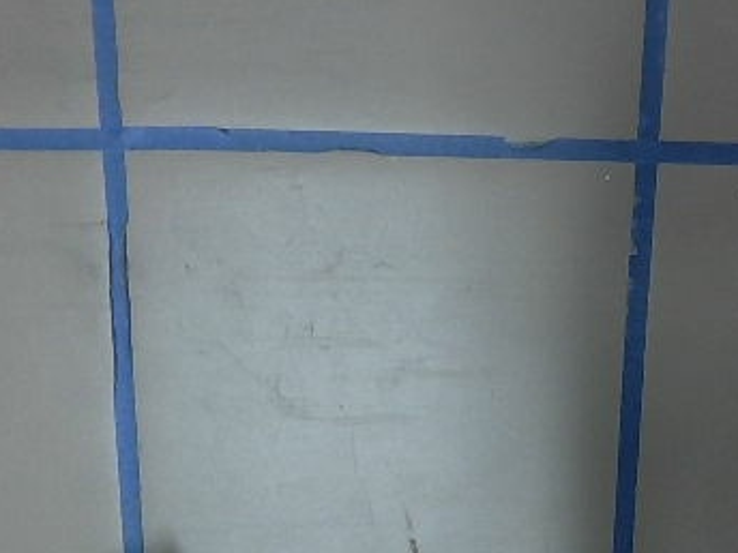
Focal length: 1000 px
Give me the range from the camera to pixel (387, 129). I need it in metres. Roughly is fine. approx. 0.45 metres
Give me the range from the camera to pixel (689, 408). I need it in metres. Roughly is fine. approx. 0.45 metres
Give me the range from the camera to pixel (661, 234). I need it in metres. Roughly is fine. approx. 0.44 metres
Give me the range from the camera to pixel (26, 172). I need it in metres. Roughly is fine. approx. 0.48 metres
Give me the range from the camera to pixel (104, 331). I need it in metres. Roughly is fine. approx. 0.49 metres
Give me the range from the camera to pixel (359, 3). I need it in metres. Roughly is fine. approx. 0.45 metres
